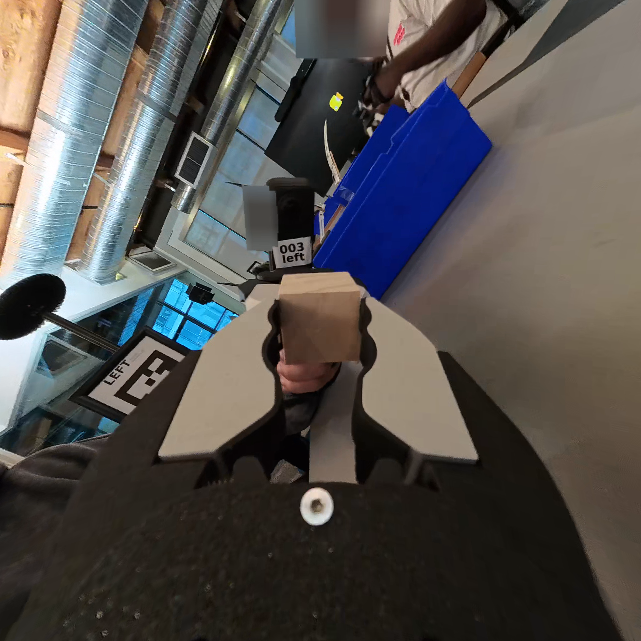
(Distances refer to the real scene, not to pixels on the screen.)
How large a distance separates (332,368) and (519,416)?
0.15 metres

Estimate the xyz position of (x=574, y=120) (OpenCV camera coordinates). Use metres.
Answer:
(0.226, -0.178, 0.239)

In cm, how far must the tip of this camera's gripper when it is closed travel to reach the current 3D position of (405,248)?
28.4

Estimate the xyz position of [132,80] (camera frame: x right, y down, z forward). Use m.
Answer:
(-2.086, -2.669, 2.988)

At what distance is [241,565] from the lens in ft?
0.14

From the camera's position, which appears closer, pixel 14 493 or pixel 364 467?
pixel 364 467

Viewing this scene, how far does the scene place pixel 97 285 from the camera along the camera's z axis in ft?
11.23

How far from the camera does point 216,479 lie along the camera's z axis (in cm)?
6.4

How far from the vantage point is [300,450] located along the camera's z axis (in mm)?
541

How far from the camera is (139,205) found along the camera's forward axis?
10.928 feet

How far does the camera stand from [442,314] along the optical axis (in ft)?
0.83

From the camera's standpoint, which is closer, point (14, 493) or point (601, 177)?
point (601, 177)

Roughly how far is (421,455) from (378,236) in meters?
0.35

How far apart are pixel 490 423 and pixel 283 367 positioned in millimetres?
194

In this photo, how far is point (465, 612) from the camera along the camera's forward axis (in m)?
0.04

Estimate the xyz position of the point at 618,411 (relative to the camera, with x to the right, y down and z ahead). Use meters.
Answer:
(0.124, 0.038, 0.112)

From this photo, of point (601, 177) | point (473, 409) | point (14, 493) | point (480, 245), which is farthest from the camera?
point (14, 493)

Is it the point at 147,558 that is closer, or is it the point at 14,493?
the point at 147,558

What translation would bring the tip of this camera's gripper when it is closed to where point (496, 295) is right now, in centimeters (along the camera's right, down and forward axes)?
(13.6, -0.9, 6.2)

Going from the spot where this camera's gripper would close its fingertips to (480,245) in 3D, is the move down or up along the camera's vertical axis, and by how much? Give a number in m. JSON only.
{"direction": "up", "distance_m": 0.063}

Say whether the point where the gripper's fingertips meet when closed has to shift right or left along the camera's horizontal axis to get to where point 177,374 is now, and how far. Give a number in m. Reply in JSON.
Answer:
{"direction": "left", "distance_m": 0.043}

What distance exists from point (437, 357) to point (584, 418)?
90mm

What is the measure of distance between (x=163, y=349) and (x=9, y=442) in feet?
12.67

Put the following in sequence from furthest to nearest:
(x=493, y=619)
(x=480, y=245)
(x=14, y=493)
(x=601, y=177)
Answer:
(x=14, y=493)
(x=480, y=245)
(x=601, y=177)
(x=493, y=619)

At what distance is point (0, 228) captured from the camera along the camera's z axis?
2.63 metres

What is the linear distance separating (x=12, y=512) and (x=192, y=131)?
17.335 ft

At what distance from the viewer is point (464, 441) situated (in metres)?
0.07
